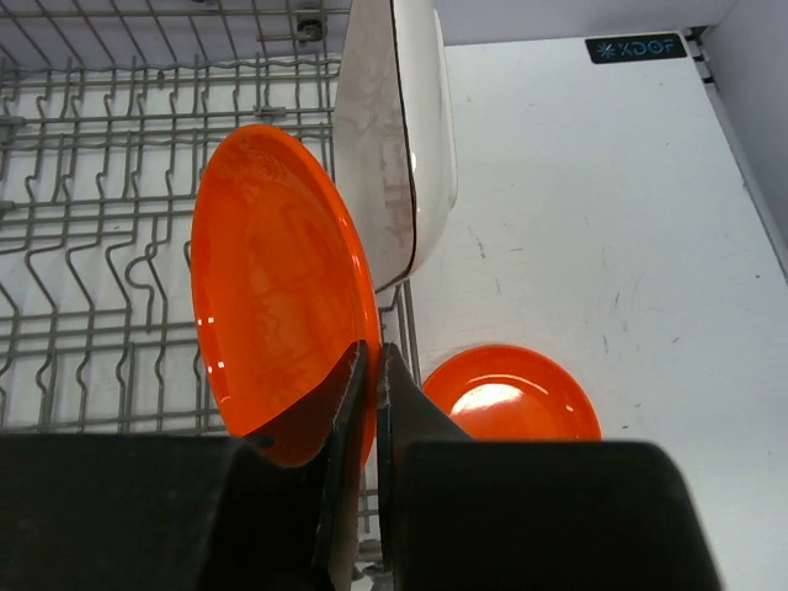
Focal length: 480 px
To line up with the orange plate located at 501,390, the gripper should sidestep right.
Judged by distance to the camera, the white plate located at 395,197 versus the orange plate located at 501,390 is closer.
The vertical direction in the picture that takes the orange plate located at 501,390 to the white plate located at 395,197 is up.
